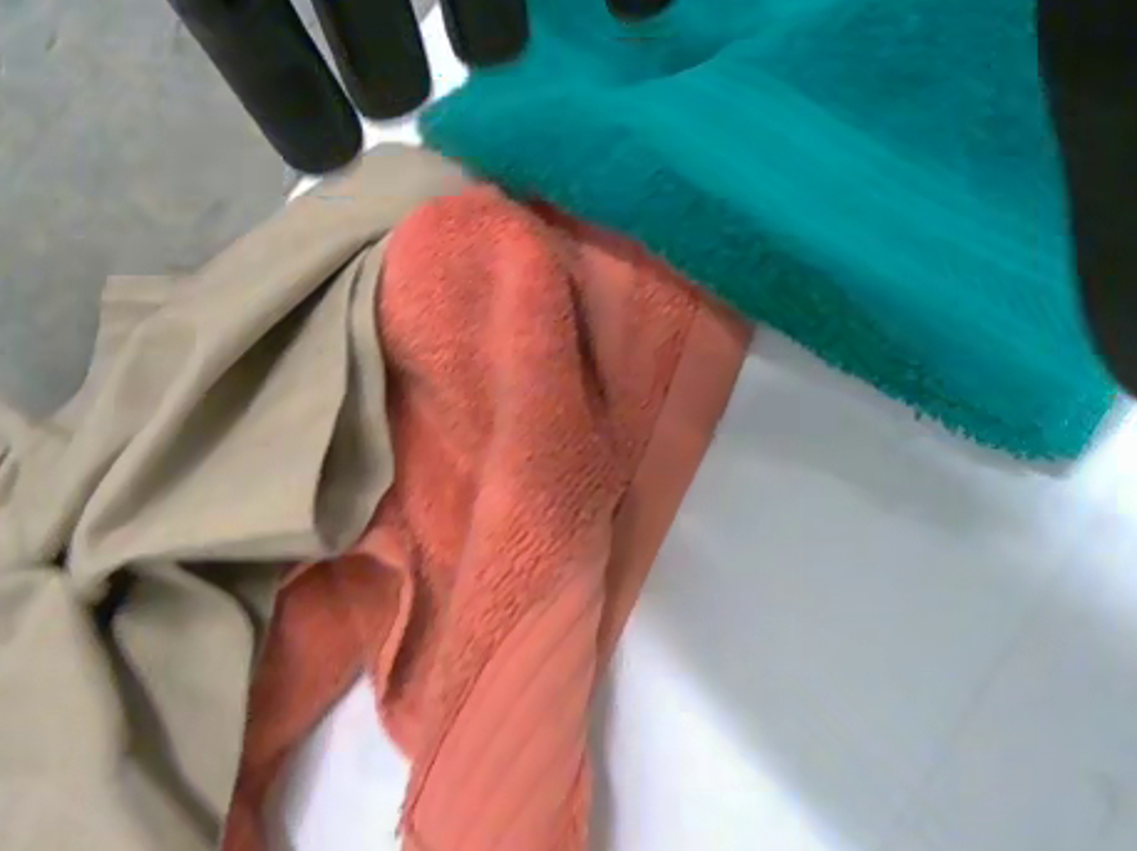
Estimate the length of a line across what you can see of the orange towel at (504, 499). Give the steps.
Physical size ≈ 17.7 cm
Edge pixels: (404, 837), (585, 228)
Size in pixels = √((585 − 404)² + (837 − 228)²) = 635 px
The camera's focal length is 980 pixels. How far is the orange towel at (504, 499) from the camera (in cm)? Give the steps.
Distance = focal length × physical size / size in pixels = 980 × 17.7 / 635 = 27.3 cm
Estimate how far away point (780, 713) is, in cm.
21.6
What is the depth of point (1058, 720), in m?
0.190
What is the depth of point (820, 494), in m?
0.238
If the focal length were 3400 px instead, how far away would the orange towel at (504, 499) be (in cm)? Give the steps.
Distance = focal length × physical size / size in pixels = 3400 × 17.7 / 635 = 94.8 cm
